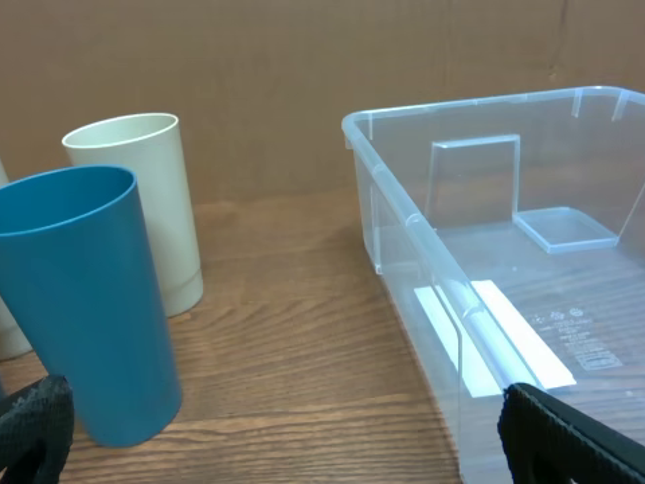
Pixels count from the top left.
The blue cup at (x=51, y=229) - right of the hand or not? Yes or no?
No.

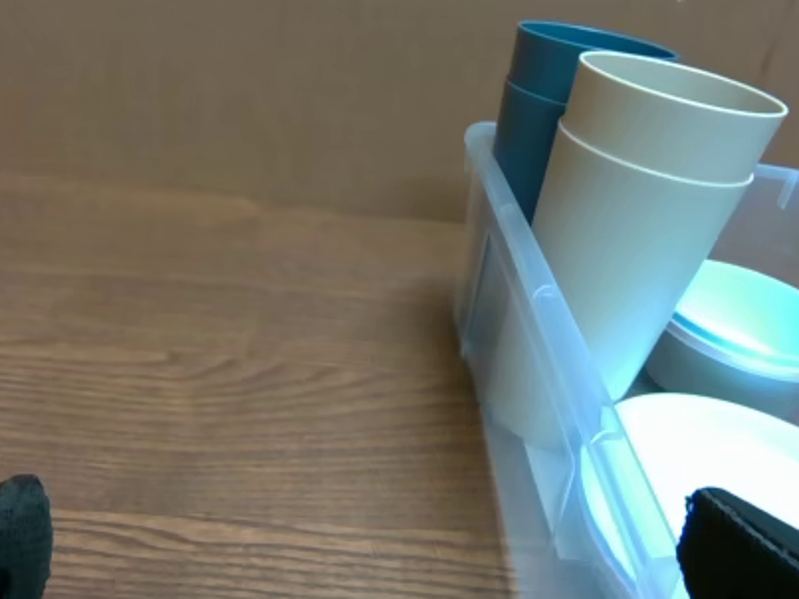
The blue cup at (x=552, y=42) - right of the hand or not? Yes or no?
Yes.

